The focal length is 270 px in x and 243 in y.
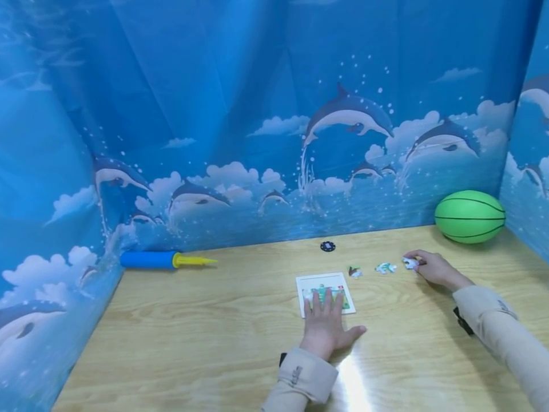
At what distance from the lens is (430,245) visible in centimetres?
67.5

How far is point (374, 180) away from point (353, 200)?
71mm

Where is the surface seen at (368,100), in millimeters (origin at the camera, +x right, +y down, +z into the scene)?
(191, -239, 564)

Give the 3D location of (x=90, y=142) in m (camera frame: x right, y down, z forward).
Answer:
(-0.410, -0.158, 0.589)

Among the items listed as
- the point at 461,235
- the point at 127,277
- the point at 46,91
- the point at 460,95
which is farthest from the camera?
the point at 127,277

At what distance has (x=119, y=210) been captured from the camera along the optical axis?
2.219 ft

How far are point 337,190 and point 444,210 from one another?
24.5cm

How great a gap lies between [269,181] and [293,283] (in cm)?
27.0

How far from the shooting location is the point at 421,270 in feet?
1.85

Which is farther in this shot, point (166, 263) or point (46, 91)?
point (166, 263)

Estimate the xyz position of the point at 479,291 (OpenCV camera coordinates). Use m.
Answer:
(0.326, 0.150, 0.444)

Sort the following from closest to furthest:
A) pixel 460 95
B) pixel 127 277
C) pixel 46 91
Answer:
pixel 46 91, pixel 460 95, pixel 127 277

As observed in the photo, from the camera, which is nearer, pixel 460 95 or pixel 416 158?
pixel 460 95

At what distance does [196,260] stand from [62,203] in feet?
1.07

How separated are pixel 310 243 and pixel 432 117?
0.42m

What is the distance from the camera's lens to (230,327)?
0.56 meters

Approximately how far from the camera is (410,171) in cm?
65.8

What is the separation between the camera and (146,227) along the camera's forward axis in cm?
72.4

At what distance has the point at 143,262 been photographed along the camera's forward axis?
2.306 ft

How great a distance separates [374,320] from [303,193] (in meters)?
0.34

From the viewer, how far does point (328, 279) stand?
624 mm

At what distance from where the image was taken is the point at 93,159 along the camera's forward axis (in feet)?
1.98
